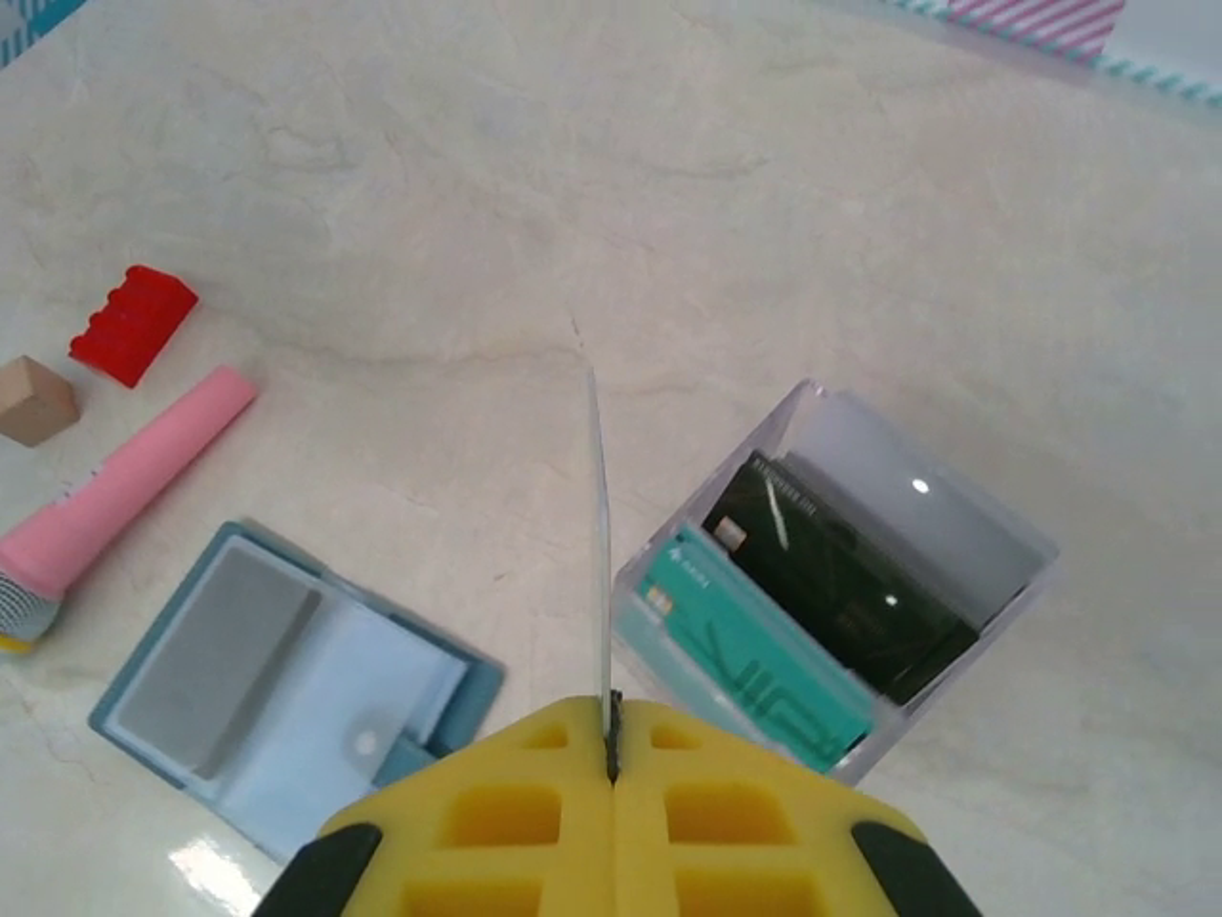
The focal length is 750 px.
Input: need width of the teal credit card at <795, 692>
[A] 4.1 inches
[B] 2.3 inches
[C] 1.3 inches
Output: C
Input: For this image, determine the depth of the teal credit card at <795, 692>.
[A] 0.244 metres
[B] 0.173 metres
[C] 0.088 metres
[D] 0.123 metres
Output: A
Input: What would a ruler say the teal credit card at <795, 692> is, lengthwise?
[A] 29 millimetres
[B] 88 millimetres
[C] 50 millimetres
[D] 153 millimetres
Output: B
